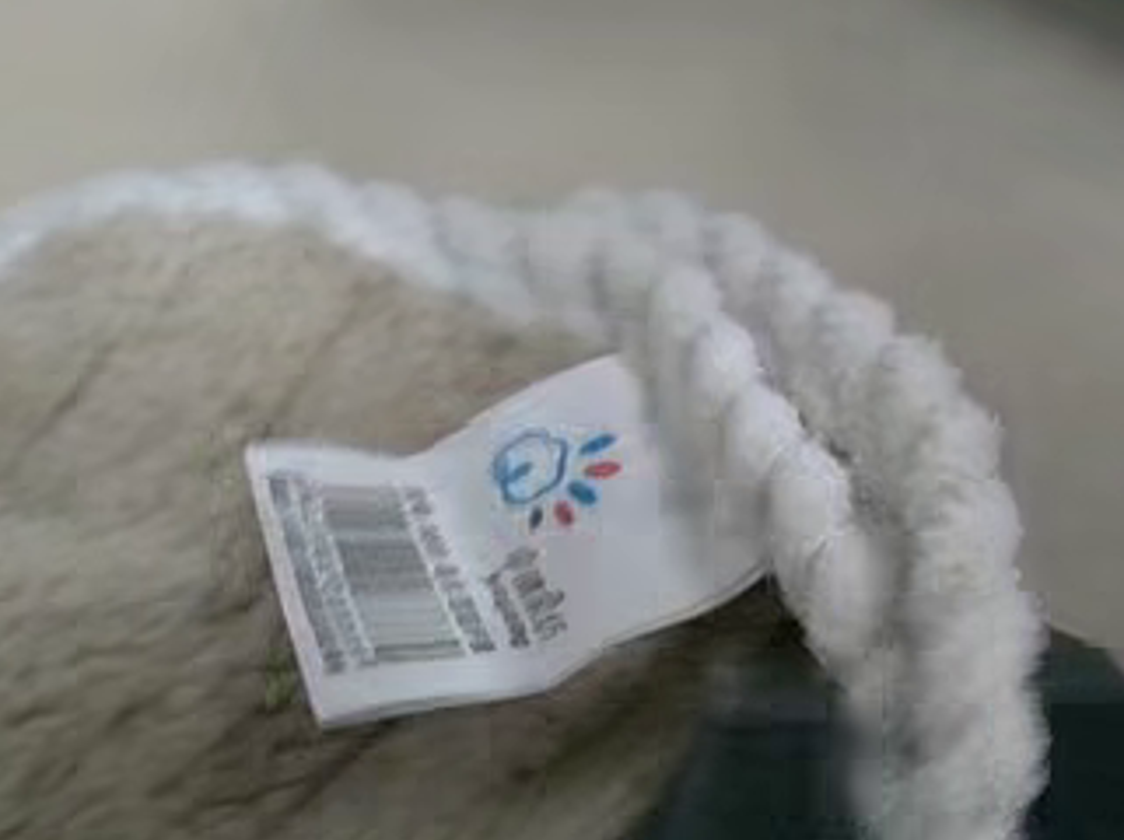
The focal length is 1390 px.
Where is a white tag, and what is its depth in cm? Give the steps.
Pixel: (446, 572)
Endpoints: (281, 598), (685, 496)
Apparent span = sqrt((685 - 281)^2 + (598 - 496)^2) = 417 px
True span ≈ 2.9 cm
Depth = focal length * true span / apparent span = 1390 * 2.9 / 417 = 9.7 cm
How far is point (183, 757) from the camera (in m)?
0.093
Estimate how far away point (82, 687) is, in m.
0.093
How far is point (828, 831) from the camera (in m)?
0.066
